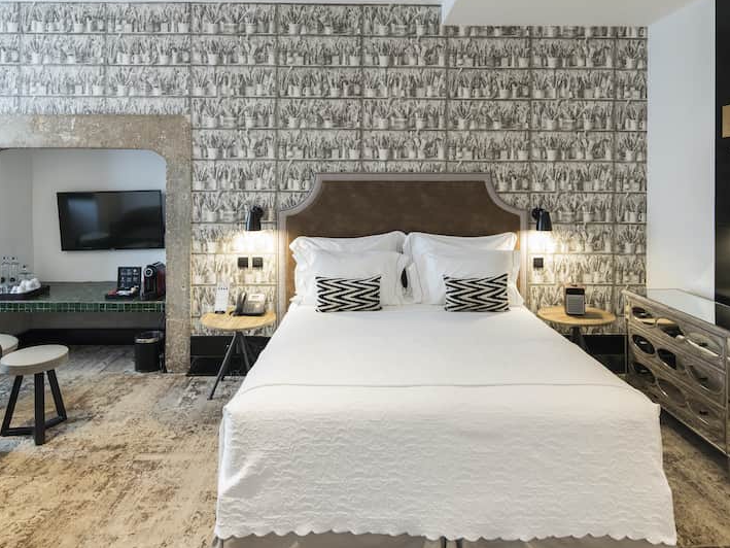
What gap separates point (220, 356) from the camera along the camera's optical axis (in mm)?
5055

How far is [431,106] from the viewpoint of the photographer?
4.87 m

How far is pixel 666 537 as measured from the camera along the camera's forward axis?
2.37m

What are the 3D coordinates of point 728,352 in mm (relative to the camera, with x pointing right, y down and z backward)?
(1765, 381, -3055)

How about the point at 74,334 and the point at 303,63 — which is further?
the point at 74,334

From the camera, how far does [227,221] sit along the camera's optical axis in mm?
4957

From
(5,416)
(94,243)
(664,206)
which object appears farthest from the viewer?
(94,243)

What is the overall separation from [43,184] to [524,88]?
434 centimetres

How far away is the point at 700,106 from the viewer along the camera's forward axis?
420 centimetres

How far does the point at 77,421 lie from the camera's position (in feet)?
13.1

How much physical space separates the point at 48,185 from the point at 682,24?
213 inches

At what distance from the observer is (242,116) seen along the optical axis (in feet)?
16.0

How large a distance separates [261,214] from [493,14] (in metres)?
2.28

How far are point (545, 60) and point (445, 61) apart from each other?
0.78 meters

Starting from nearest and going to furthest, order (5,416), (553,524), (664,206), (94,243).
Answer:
1. (553,524)
2. (5,416)
3. (664,206)
4. (94,243)

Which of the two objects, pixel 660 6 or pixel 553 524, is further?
pixel 660 6

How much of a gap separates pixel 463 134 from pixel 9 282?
3.89 m

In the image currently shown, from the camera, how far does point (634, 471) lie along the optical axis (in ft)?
7.86

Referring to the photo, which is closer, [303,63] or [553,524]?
[553,524]

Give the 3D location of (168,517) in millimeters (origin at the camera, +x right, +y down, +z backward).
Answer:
(-859, 1063, -2825)

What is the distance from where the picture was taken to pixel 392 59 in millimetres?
4843

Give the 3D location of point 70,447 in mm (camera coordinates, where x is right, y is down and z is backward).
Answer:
(-1646, 968, -3607)

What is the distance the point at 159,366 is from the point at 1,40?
9.16ft
